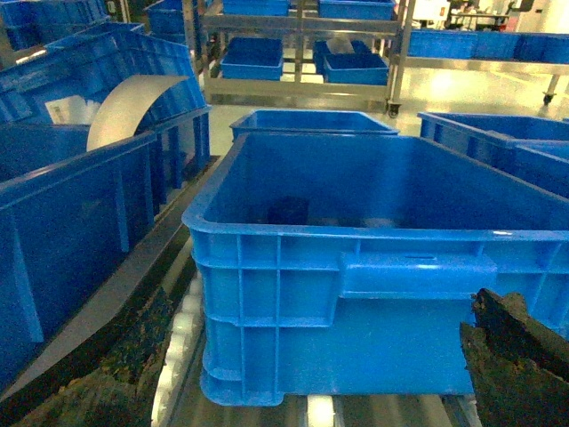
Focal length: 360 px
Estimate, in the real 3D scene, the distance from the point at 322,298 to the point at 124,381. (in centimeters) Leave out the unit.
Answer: 19.0
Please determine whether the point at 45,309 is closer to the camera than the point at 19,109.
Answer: yes
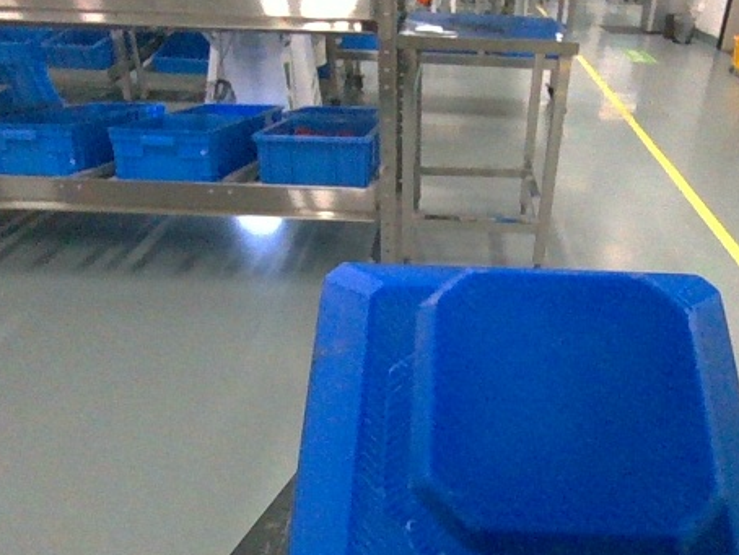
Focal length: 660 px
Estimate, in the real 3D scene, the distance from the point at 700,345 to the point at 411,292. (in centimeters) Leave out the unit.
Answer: 3.0
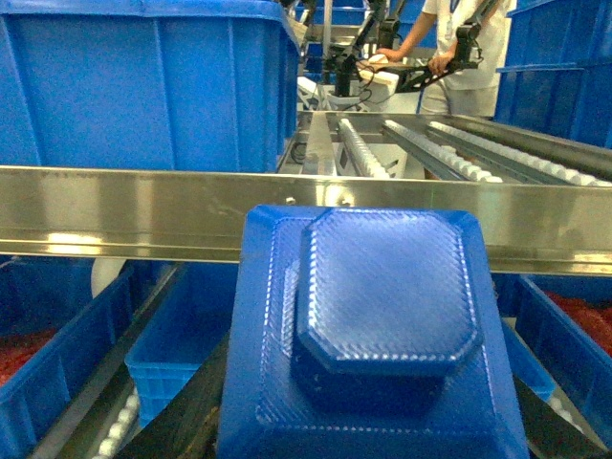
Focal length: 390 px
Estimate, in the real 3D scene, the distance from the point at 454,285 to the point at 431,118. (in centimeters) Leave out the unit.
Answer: 132.3
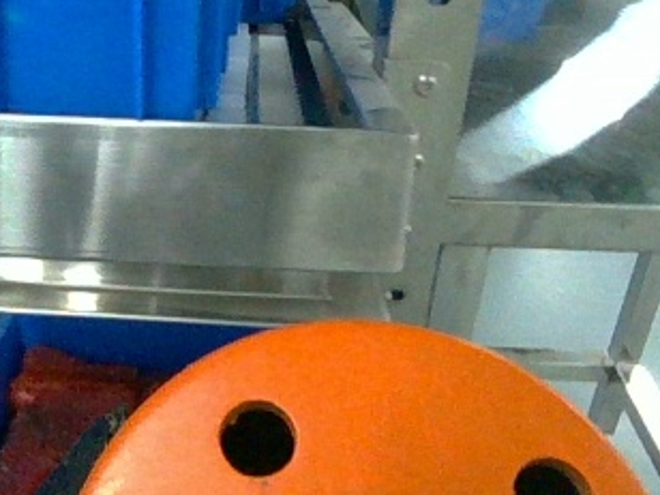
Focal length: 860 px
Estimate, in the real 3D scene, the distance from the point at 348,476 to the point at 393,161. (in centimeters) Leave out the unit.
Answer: 33.1
